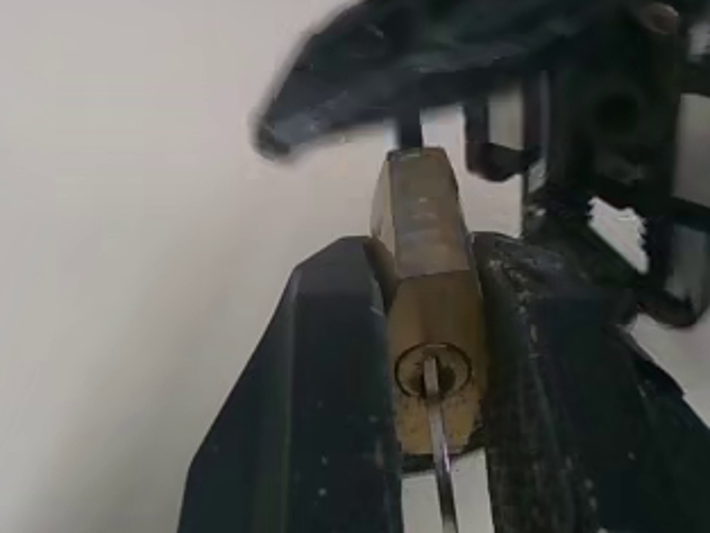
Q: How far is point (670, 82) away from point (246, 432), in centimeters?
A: 10 centimeters.
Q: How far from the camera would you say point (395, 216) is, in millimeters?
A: 103 millimeters.
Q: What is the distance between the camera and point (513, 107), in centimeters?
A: 16 centimeters.
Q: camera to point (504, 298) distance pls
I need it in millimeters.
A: 87 millimeters.
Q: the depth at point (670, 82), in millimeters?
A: 143 millimeters.
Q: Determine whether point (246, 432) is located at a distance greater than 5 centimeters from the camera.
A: Yes.
